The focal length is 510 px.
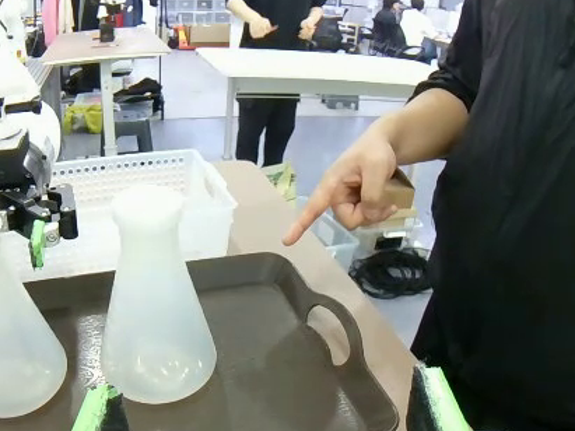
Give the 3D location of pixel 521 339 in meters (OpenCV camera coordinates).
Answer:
(0.235, 0.117, 0.464)

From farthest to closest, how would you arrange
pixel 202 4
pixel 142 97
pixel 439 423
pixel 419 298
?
pixel 202 4, pixel 142 97, pixel 419 298, pixel 439 423

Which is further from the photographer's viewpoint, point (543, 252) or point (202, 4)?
point (202, 4)

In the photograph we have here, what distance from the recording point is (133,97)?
3.923m

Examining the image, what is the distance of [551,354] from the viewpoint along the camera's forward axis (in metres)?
0.433

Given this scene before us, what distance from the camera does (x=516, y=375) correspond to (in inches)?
18.55

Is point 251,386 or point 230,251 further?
point 230,251

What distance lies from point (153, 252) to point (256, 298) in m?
0.227

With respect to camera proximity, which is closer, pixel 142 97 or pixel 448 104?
pixel 448 104

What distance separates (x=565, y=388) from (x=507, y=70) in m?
0.312

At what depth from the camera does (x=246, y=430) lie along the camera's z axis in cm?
41.7

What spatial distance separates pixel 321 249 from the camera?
74.5 cm

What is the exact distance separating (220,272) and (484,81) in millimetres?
381

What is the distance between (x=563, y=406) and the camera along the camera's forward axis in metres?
0.430

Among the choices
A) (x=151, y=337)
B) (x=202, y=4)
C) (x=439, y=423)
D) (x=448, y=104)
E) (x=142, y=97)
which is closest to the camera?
(x=439, y=423)

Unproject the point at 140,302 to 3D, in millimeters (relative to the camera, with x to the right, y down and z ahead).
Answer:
(-124, 73, 416)

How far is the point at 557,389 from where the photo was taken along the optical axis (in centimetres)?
43.3

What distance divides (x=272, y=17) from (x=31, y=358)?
2.237 metres

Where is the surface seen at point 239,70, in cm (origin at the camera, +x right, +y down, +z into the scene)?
(-18.4, -58.8, 200.7)

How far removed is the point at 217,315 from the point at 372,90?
1.715 meters

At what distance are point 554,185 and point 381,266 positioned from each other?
1.762 meters

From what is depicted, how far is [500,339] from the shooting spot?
0.489m

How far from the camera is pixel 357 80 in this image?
207.5 centimetres
